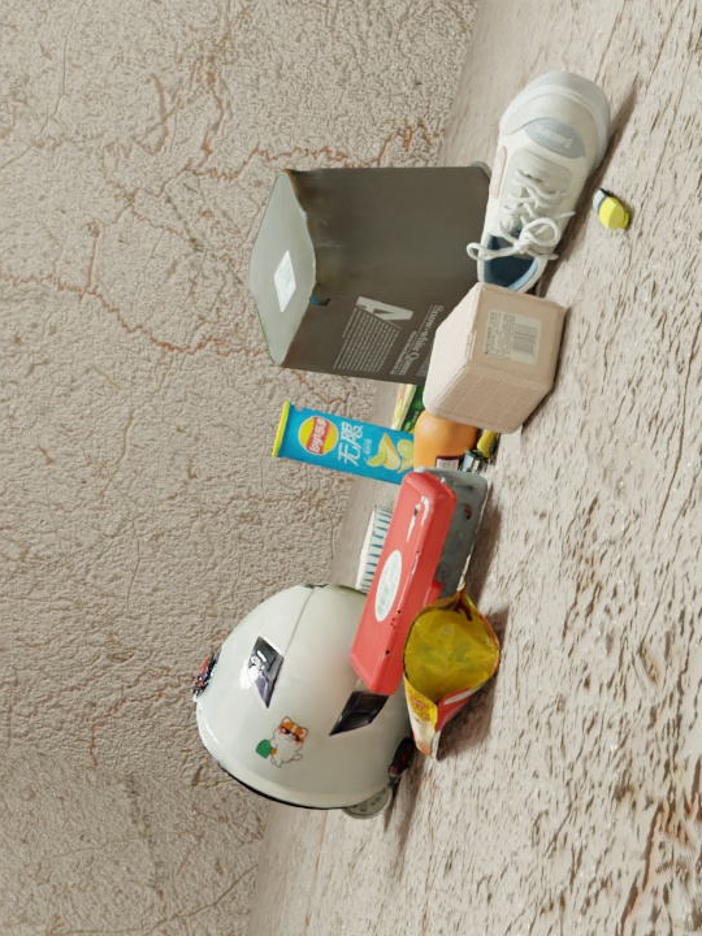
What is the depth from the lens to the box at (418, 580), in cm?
109.3
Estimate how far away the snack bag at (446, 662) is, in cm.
99.0
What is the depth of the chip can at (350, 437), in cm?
149.5
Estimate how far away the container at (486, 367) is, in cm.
98.8
